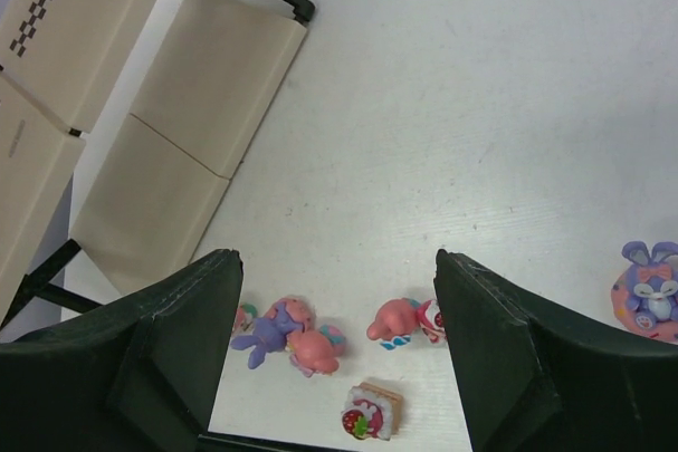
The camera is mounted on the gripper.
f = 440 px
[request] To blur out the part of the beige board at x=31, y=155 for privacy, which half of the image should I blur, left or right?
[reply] left
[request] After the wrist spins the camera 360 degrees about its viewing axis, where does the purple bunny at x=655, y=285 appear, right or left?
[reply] right
